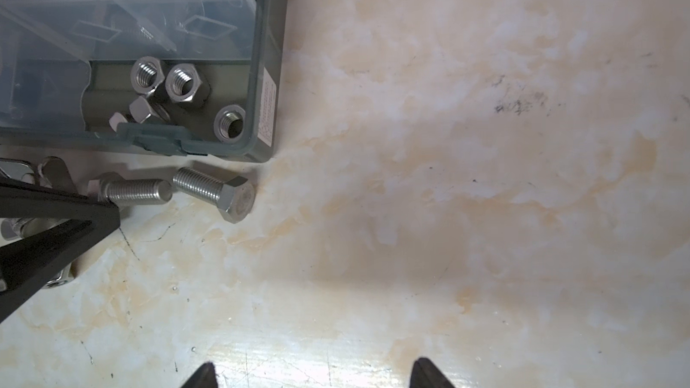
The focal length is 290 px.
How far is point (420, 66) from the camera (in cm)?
17.6
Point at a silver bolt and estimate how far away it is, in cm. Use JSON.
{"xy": [229, 196], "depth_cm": 16.8}
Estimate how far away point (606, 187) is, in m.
0.16
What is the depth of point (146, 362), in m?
0.20
